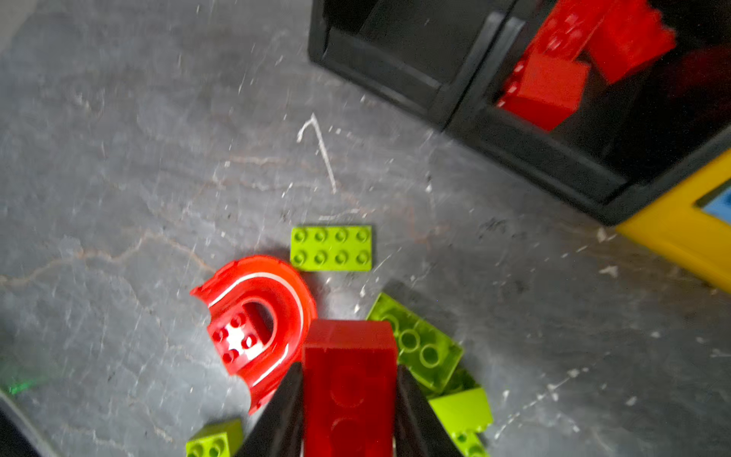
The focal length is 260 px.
I want the depth gap: how far behind point (332,50) is point (210,147) in centimetres? Approximately 4.2 centimeters.
Can you see a red brick? Yep.
